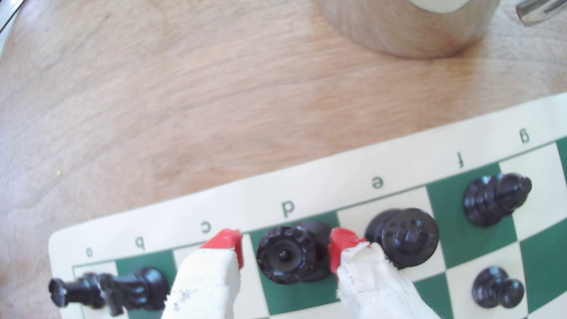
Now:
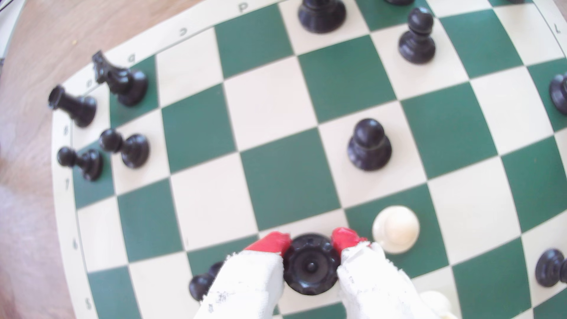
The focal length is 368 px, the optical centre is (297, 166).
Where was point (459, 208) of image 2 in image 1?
out of view
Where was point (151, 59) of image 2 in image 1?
[167, 255]
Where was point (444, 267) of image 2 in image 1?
out of view
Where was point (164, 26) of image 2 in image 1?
[177, 207]
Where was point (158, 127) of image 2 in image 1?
out of view
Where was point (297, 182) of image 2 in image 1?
out of view
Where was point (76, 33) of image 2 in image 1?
[59, 157]
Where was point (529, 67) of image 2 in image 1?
out of view
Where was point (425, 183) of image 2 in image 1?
out of view
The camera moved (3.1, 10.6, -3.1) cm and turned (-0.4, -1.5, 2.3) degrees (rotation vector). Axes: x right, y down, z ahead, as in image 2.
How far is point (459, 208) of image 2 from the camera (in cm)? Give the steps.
Same point in image 1: out of view, so can't triangulate
Depth by eye: about 14.0 cm
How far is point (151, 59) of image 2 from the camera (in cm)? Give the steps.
Same point in image 1: (167, 255)
Lens distortion: too large to triangulate
Depth by eye: about 19.0 cm
